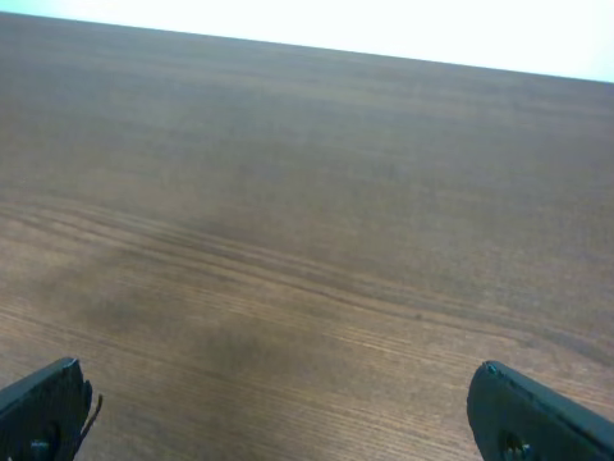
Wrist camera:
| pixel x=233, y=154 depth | 39 centimeters. |
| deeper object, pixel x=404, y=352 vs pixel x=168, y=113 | Pixel x=168, y=113. |
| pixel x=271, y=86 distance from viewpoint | 49 centimeters. |
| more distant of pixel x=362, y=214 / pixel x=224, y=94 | Pixel x=224, y=94. |
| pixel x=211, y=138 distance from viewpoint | 41 centimeters. |
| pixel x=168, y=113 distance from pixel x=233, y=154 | 11 centimeters. |
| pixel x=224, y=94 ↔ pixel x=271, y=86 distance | 6 centimeters. |
